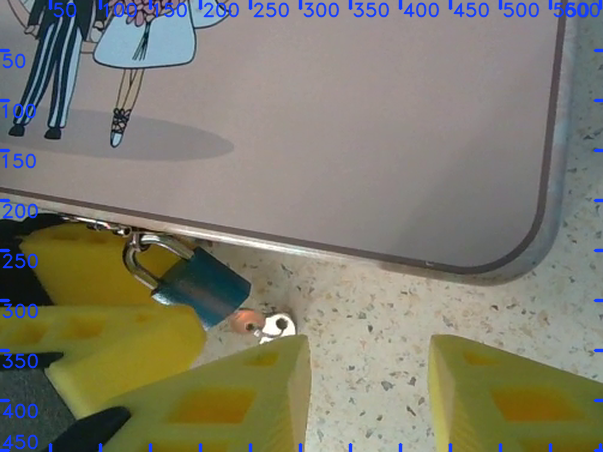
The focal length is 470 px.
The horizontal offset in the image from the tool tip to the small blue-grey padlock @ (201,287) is 5.8 cm to the left.
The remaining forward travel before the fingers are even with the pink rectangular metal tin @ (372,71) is 5.3 cm.
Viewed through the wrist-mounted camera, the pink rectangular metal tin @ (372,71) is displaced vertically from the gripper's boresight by 4.5 cm up.
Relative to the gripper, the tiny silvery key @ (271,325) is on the left.
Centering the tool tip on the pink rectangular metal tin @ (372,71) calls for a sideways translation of 0.1 cm to the right.
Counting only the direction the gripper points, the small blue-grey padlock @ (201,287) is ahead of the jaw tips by 6.4 cm.
